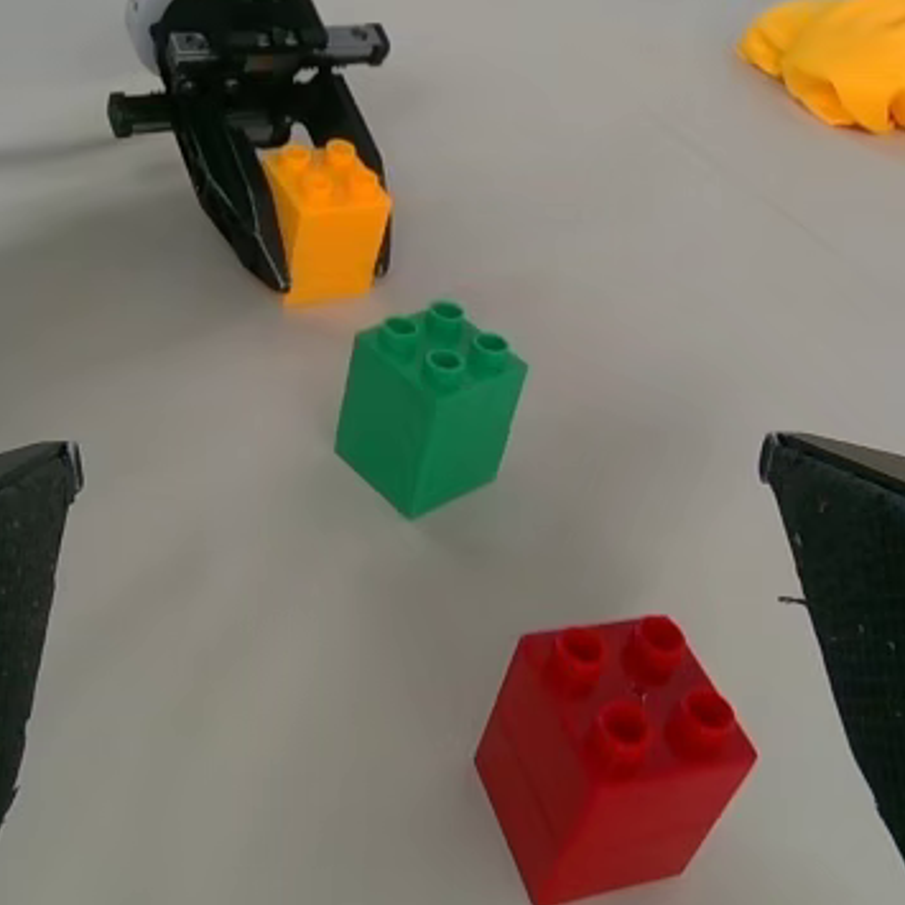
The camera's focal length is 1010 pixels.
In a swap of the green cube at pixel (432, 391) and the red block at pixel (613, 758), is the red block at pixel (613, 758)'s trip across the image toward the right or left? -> left
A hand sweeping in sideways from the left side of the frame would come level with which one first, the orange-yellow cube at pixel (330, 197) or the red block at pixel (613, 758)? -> the orange-yellow cube
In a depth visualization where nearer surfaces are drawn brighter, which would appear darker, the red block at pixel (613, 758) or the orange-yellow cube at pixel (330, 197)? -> the orange-yellow cube
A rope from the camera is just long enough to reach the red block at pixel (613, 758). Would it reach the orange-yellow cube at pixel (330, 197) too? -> no
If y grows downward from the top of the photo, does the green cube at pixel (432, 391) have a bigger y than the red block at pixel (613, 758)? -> no
